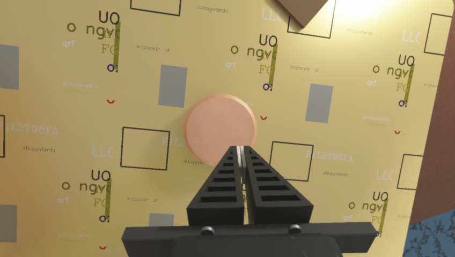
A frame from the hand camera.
Operator: what in-plane offset gets the end effector aligned with the spot at 344,49 in the wrist cam view
Robot: right by 5.8 in and up by 1.1 in
Operator: Figure out the distance from the fingertips to the can.
Robot: 4.3 in
Operator: Please report the distance between the fingertips and the spot at 448,145.
Robot: 14.1 in
Operator: am i left of the spot at 168,107
Robot: no
Operator: I want to know how far the spot at 344,49 is from the camera.
Robot: 11.4 in
